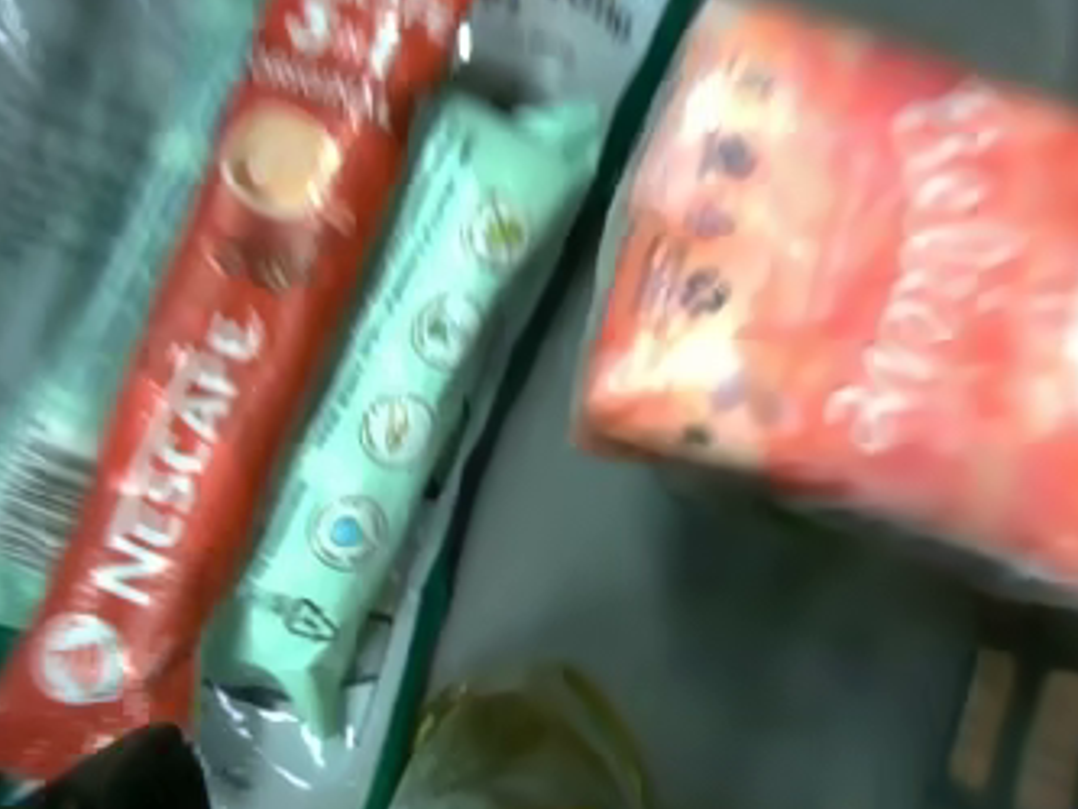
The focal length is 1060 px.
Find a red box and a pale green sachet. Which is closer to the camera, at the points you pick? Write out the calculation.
Red box: at (927, 338), depth ≈ 11.3 cm
Pale green sachet: at (396, 406), depth ≈ 17.7 cm
Depths: 11.3 < 17.7
Closer: red box
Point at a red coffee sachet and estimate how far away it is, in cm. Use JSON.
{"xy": [218, 376], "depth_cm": 16.3}
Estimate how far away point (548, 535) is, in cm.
21.4
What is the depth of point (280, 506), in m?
0.17
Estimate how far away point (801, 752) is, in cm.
21.8
